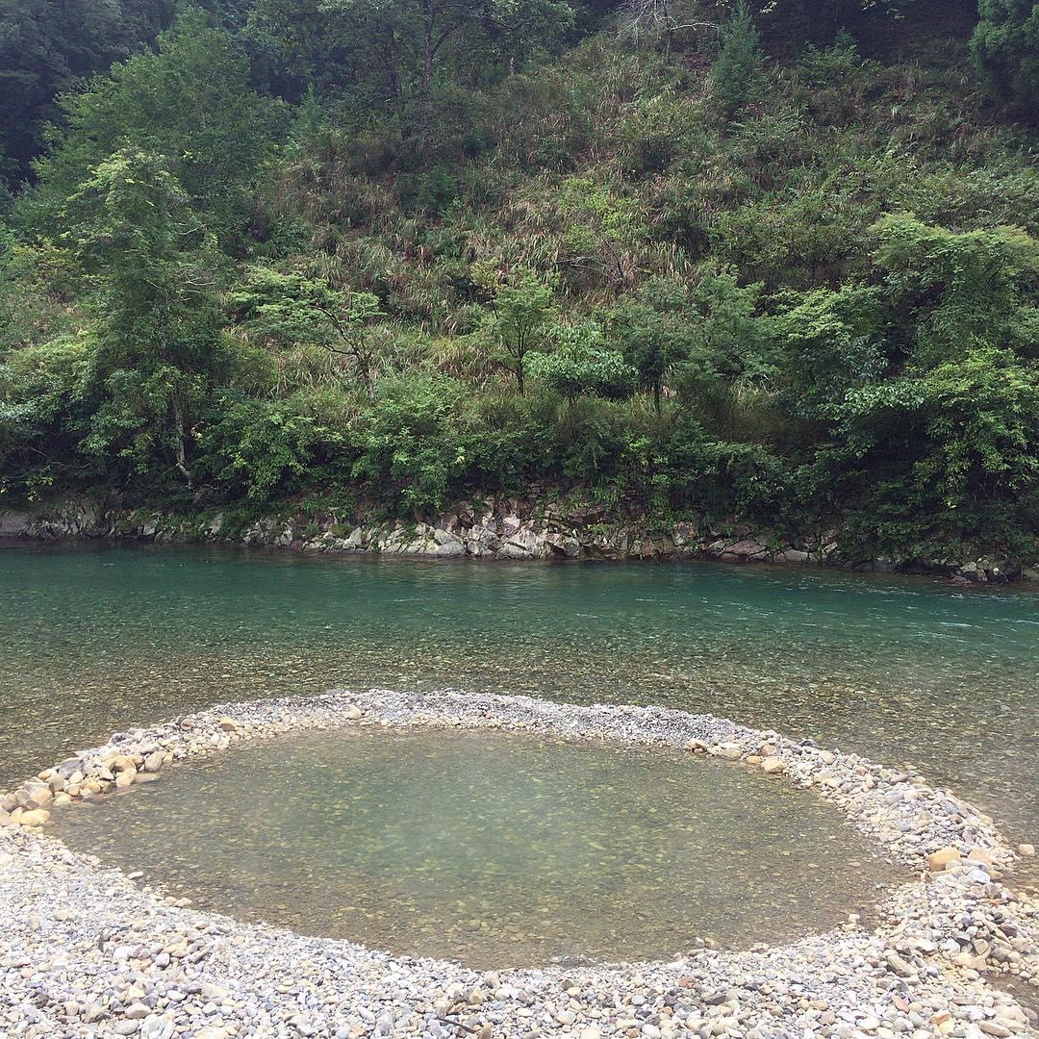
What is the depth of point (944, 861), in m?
6.668
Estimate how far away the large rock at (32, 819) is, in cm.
756.2
